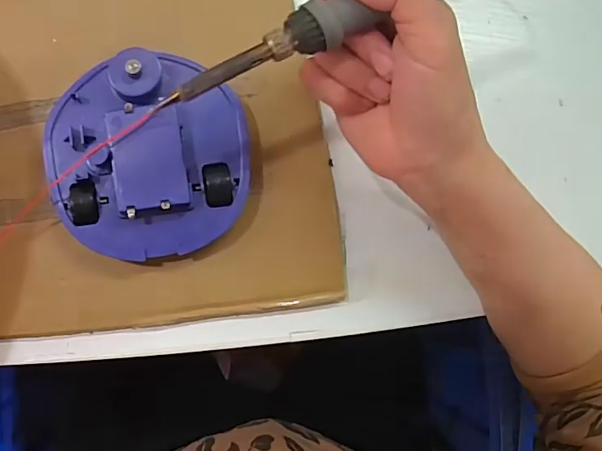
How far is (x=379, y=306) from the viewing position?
30.3cm

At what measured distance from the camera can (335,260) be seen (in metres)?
0.29

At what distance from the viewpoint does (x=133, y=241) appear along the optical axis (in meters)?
0.25

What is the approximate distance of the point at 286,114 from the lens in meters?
0.29

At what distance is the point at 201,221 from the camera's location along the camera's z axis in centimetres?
26.0

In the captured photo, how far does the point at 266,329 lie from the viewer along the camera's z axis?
0.28m

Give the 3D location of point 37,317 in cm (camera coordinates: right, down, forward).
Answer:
(-14.5, 5.1, 25.1)

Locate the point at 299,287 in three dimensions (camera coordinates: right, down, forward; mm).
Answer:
(-1, 34, 287)

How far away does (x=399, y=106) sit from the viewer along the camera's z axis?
22.4cm

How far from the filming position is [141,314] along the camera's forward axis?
26.5cm

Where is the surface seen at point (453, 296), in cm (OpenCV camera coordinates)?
(9.8, 4.1, 31.0)

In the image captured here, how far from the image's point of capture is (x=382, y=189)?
0.30 metres
